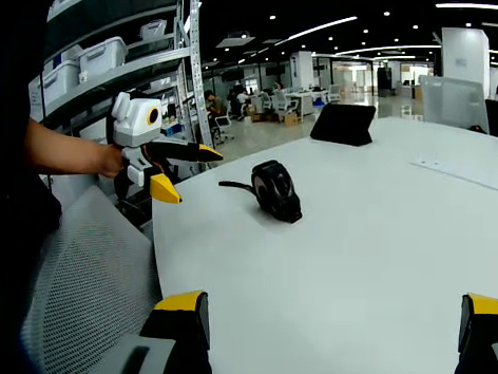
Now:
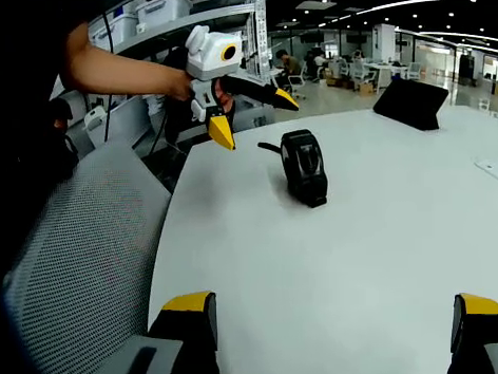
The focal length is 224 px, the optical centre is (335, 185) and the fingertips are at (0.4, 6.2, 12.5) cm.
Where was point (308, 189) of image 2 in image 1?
[286, 208]
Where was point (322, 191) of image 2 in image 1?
[297, 207]
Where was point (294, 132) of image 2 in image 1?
[264, 164]
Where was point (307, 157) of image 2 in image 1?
[282, 182]
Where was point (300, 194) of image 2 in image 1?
[278, 214]
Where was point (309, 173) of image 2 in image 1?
[285, 195]
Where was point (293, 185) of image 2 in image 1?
[270, 208]
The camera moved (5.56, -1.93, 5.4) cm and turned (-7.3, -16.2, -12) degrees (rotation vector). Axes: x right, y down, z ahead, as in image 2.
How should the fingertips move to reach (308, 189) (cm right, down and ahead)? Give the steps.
Match in image 1: (286, 208)
Lens distortion: small
Without the rotation = (286, 208) rotated by (7.3, 16.2, 12) degrees = (349, 175)
Parallax in x = 349 − 308 = 41 px
Pixels from centre = 349 − 335 = 14 px
Depth = (focal length × move right − pixels from centre × move ahead) / parallax = (224 × 5.56 − 14 × 5.4) / 41 = (1245.44 − 75.6) / 41 = 1169.84 / 41 = 28.5 cm
Right of the camera = (x − centre x) × depth / focal length = (308 − 335) × 28.5 / 224 = -3.4 cm
Down from the camera = (y − centre y) × depth / focal length = (189 − 185) × 28.5 / 224 = 0.5 cm
Offset = (right, down, depth) − fingertips = (-3.4, 0.5, 28.5) − (0.4, 6.2, 12.5) = (-3.8, -5.7, 16.0) cm
Would closing now pinch that exact spot? no
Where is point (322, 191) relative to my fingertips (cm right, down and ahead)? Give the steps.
Match in image 1: (297, 207)
Lens distortion: small
Without the rotation = (297, 207) rotated by (7.3, 16.2, 12) degrees = (360, 177)
Parallax in x = 360 − 322 = 38 px
Pixels from centre = 360 − 335 = 25 px
Depth = (focal length × move right − pixels from centre × move ahead) / parallax = (224 × 5.56 − 25 × 5.4) / 38 = (1245.44 − 135) / 38 = 1110.44 / 38 = 29.2 cm
Right of the camera = (x − centre x) × depth / focal length = (322 − 335) × 29.2 / 224 = -1.7 cm
Down from the camera = (y − centre y) × depth / focal length = (191 − 185) × 29.2 / 224 = 0.8 cm
Offset = (right, down, depth) − fingertips = (-1.7, 0.8, 29.2) − (0.4, 6.2, 12.5) = (-2.1, -5.4, 16.7) cm
Would closing now pinch that exact spot? no
